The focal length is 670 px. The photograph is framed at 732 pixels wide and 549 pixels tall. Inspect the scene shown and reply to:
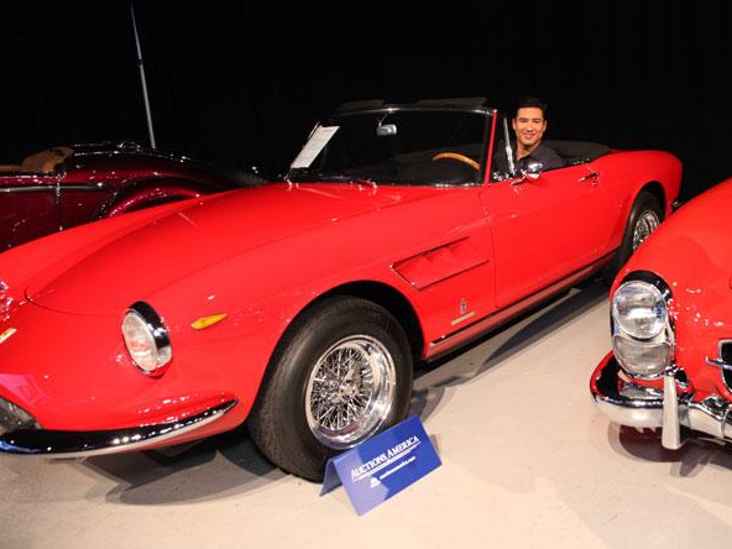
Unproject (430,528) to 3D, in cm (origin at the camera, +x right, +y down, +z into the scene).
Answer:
(21, 81, 214)

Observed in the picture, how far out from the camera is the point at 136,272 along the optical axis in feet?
7.72

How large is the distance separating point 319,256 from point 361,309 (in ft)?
0.79

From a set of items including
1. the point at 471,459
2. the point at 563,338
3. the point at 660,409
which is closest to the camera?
the point at 660,409

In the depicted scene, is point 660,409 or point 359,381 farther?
point 359,381

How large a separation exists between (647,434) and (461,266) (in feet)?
3.08

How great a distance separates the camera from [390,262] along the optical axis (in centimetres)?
245

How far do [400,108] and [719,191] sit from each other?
1463 mm

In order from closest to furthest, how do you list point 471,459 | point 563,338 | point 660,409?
point 660,409, point 471,459, point 563,338

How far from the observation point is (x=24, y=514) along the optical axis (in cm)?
238

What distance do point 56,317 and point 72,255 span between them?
580 mm

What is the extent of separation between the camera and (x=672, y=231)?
2355 millimetres

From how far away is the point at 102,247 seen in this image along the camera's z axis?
274 centimetres

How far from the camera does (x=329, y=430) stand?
242 centimetres

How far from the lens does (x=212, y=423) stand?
203 cm

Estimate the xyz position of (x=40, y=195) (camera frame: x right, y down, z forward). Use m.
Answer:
(-2.13, -0.51, 4.38)

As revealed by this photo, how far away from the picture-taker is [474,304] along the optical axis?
9.05 ft

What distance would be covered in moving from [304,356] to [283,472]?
0.58 metres

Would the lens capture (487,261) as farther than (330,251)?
Yes

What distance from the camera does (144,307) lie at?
79.3 inches

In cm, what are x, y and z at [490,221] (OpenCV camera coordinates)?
(52, -22, 279)

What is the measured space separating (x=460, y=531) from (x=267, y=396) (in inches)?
29.3

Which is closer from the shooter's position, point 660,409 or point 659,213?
point 660,409
